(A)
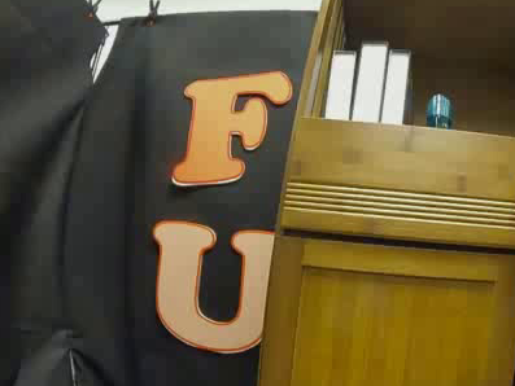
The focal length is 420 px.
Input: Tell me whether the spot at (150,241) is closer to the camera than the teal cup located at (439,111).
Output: no
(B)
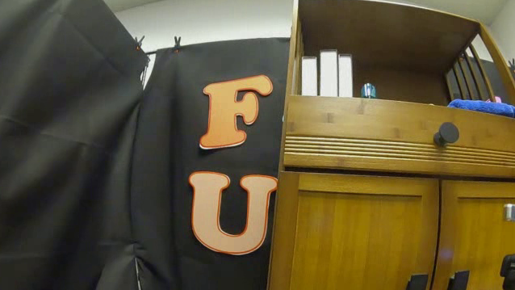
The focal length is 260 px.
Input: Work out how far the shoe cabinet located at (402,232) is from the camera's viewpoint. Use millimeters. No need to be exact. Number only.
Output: 342
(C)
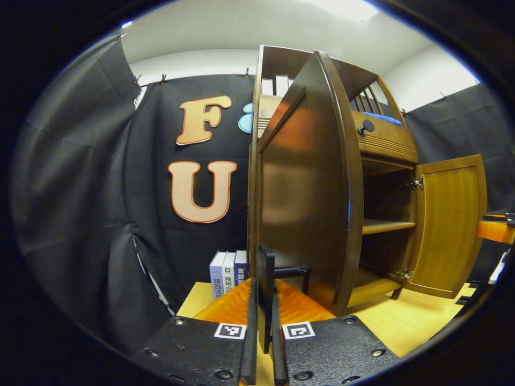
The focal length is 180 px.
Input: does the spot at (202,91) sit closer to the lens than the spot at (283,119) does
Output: no
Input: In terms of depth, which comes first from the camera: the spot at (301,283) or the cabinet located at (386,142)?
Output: spot at (301,283)
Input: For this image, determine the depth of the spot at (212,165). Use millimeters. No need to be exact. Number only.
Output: 714
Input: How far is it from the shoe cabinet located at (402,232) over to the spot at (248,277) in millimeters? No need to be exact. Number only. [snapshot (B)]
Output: 588
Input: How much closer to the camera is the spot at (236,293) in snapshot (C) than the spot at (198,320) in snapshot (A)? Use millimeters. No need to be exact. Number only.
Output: 743
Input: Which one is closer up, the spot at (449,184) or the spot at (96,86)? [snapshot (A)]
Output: spot at (449,184)
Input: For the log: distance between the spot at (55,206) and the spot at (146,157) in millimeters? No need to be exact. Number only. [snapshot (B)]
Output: 433
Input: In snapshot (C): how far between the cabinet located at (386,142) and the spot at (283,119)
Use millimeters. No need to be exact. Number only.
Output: 368
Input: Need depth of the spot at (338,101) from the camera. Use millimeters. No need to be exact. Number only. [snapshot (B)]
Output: 441
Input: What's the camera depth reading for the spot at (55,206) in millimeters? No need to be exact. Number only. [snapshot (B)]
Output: 558
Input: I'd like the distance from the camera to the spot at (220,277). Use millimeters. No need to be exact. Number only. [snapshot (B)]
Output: 773
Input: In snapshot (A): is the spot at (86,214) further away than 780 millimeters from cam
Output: yes
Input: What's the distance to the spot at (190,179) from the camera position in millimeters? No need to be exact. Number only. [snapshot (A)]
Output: 926
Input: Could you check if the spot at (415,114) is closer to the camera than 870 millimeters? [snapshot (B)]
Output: yes
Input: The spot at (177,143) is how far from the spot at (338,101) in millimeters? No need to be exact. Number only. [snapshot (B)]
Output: 695
